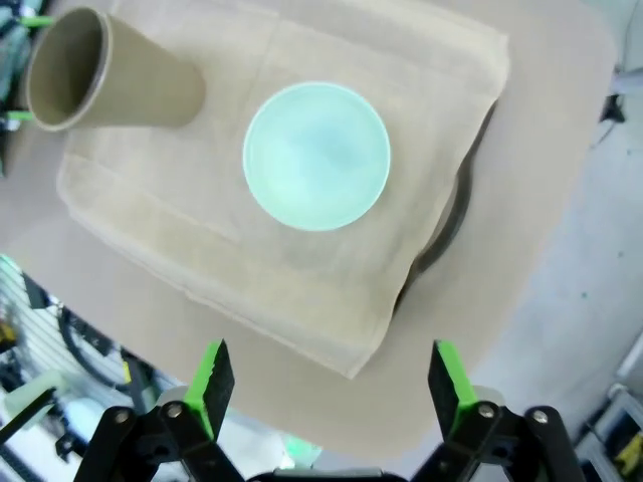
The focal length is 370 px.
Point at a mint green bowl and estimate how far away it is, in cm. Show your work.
Position in the image: (315, 146)
Endpoints: (243, 157), (390, 157)
Apparent size = 390 - 243 = 147 px
Actual size ≈ 11.5 cm
Distance = focal length · actual size / apparent size = 370 · 11.5 / 147 = 28.9 cm
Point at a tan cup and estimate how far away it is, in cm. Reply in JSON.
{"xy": [70, 85], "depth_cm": 22.6}
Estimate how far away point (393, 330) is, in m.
0.36
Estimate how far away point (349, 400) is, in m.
0.39
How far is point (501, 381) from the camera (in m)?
1.31
